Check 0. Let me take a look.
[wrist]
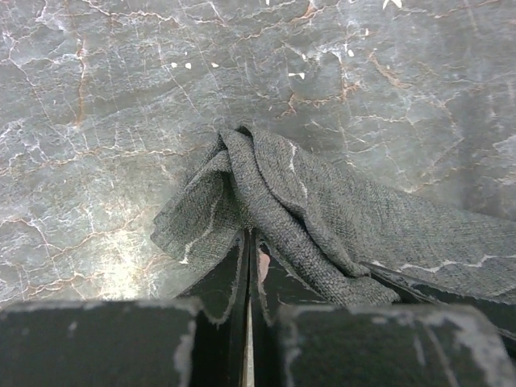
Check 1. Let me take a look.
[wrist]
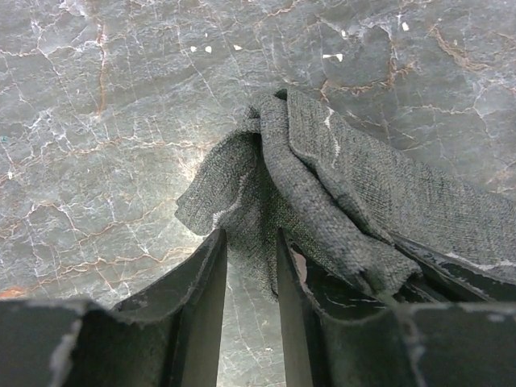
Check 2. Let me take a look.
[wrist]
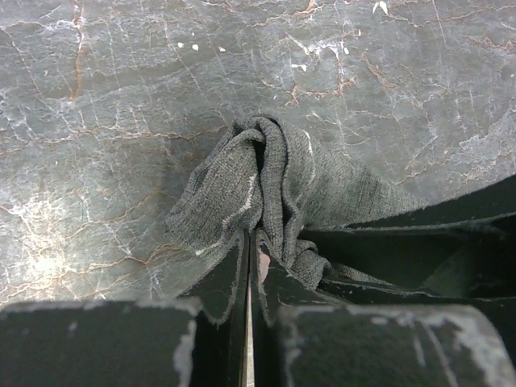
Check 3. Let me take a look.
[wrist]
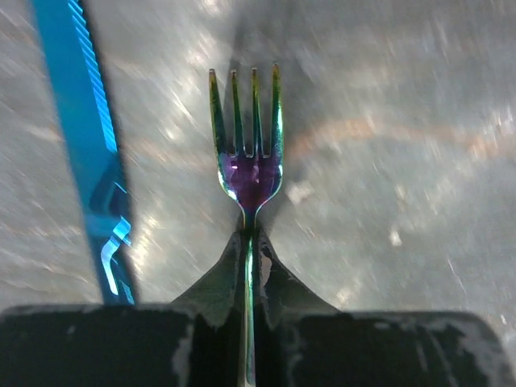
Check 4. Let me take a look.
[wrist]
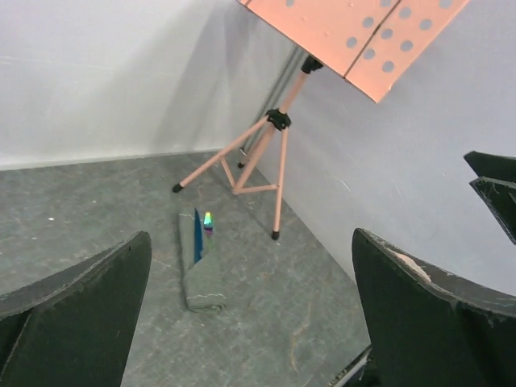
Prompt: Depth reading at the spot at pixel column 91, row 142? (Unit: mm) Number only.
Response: 833

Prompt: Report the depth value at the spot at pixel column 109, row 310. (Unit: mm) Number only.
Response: 105

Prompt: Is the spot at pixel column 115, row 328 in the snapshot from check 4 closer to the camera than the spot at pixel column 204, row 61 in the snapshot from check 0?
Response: Yep.

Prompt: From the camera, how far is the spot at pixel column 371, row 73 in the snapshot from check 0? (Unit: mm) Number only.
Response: 197

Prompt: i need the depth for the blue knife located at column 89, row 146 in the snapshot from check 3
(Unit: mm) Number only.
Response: 127

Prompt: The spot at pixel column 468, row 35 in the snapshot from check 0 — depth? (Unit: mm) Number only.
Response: 207

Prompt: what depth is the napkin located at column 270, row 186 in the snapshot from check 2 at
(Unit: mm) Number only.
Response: 147

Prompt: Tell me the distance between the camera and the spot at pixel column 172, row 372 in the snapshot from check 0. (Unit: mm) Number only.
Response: 30

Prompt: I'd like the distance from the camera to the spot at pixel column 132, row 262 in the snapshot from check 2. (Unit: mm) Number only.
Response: 161

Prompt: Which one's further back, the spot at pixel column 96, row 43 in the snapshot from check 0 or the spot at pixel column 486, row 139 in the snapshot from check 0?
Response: spot at pixel column 486, row 139 in the snapshot from check 0

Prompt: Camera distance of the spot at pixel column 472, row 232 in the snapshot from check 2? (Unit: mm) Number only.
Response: 114

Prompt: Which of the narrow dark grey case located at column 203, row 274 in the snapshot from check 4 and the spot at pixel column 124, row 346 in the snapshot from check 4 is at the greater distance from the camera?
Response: narrow dark grey case located at column 203, row 274 in the snapshot from check 4

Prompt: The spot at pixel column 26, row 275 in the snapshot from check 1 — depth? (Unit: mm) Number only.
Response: 186

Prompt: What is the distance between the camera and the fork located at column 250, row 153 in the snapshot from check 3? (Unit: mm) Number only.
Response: 121

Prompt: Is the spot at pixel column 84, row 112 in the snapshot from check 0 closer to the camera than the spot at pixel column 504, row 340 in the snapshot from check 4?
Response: Nope.

